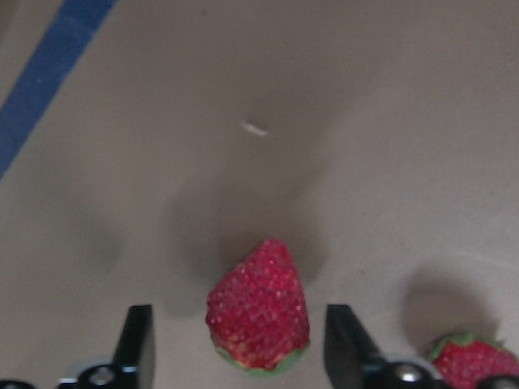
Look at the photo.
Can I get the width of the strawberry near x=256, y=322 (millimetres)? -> 28 mm
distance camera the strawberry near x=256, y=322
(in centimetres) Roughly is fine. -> 13 cm
